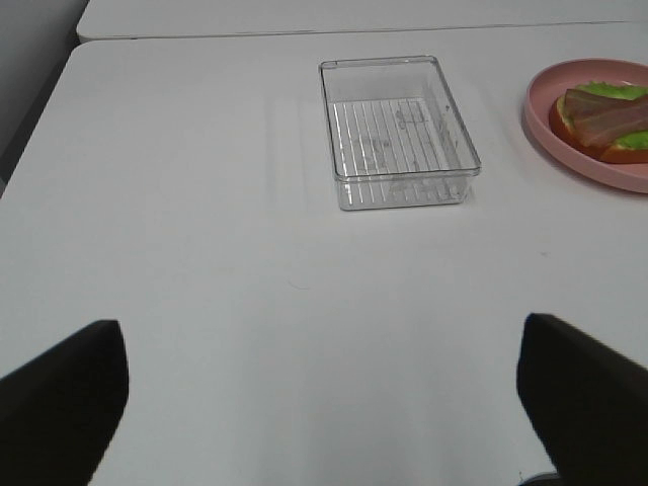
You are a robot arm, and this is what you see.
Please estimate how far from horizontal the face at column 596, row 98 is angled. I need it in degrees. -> 4
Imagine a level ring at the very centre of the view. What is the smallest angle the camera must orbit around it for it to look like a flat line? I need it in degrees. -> 51
